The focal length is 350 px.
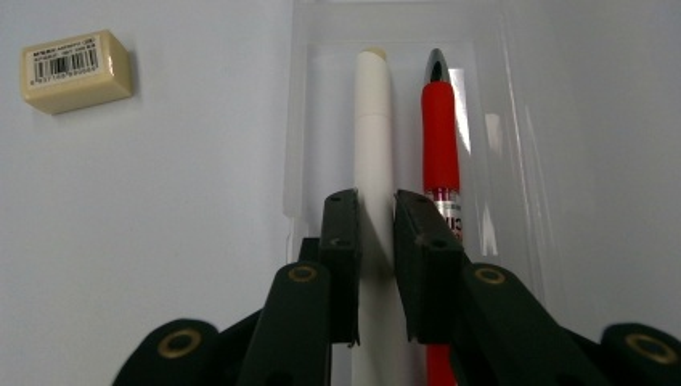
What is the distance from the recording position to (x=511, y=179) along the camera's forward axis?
4.84 inches

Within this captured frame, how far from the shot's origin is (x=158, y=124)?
13.3 centimetres

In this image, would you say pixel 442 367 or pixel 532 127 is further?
pixel 532 127

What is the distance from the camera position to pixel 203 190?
0.126 meters

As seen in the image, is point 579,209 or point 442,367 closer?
point 442,367

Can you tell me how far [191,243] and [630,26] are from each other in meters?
0.187

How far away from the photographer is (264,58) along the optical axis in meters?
0.139

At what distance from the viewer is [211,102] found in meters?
0.135

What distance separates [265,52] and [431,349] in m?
0.121

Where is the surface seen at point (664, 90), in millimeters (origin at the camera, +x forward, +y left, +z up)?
(130, -121, 38)

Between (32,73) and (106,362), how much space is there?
105 millimetres

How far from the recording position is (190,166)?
128 millimetres

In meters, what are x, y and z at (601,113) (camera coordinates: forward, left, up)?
(0.129, -0.097, 0.029)

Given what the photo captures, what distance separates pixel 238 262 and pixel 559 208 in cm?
11.2

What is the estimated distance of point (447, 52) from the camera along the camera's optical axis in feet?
0.450

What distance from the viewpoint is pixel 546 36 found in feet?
0.452

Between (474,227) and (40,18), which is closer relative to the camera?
(474,227)

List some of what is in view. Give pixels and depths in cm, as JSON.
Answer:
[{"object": "white pen", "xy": [373, 121], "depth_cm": 10.0}, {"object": "eraser", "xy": [76, 73], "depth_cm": 12.5}, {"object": "red pen", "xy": [440, 131], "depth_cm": 11.7}, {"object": "case", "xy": [500, 121], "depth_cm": 12.9}]
